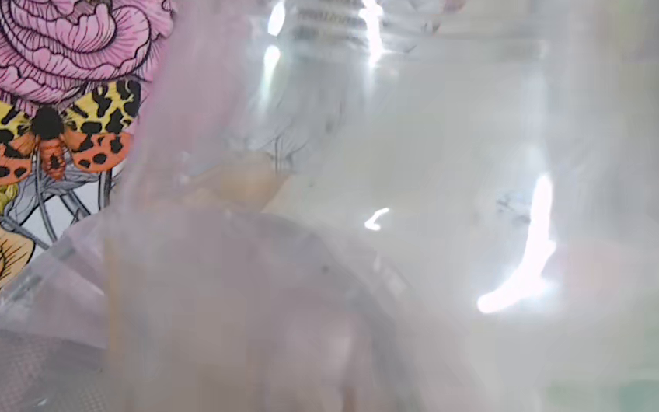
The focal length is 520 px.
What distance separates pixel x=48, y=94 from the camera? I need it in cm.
46.3 centimetres
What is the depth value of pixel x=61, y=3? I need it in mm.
436 millimetres
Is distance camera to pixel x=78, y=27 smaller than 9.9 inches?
Nope
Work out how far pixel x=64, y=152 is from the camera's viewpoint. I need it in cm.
49.2 centimetres
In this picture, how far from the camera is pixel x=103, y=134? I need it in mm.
504 millimetres
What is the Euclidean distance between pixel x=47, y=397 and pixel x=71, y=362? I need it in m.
0.021 metres
